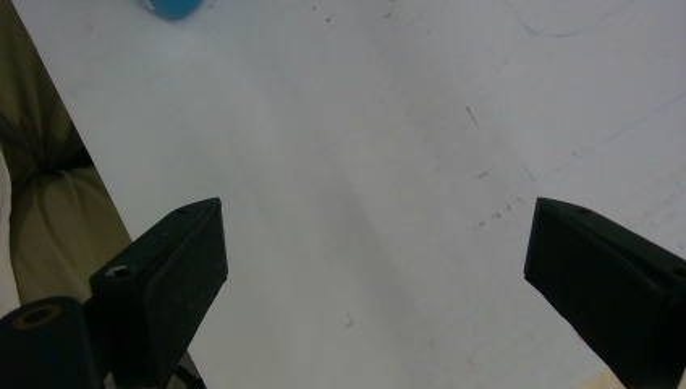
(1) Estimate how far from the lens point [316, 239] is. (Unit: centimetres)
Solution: Around 23 centimetres
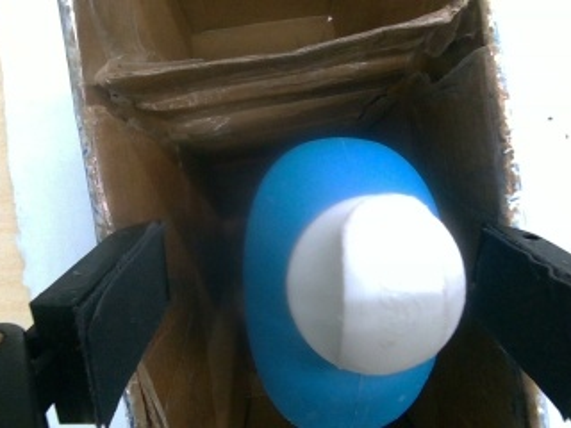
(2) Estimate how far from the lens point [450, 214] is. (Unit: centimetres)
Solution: Around 12 centimetres
